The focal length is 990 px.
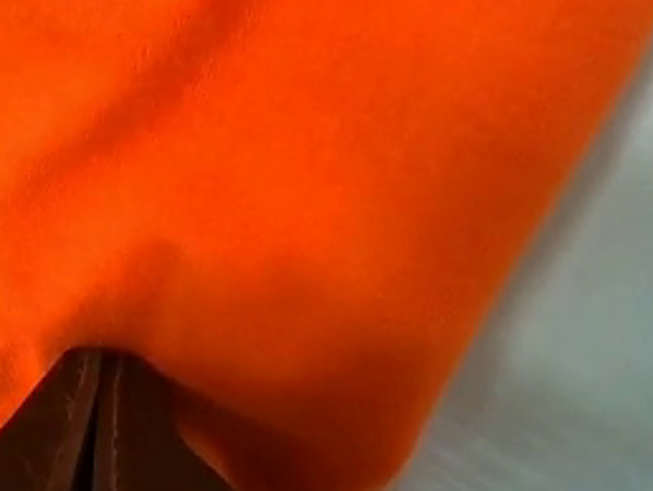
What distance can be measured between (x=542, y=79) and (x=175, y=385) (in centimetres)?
6.2

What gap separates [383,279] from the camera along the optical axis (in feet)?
0.391

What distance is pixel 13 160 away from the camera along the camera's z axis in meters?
0.131

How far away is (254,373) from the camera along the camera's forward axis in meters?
0.128

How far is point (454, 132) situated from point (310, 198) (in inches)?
0.74

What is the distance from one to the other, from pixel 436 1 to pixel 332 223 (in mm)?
28

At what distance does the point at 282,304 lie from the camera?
0.124 metres

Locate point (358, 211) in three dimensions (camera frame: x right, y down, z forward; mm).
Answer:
(3, -4, 118)

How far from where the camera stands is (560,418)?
12.2cm

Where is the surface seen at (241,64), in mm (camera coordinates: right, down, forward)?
(-10, -21, 119)

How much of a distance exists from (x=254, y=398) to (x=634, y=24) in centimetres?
6.3

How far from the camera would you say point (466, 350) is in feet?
0.406

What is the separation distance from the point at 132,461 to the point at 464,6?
0.191 ft

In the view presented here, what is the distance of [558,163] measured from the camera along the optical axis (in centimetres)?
11.0

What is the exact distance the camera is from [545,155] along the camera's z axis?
0.110 meters

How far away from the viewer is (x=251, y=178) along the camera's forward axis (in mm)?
122

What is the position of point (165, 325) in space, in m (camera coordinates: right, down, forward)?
(-0.021, 0.011, 0.131)
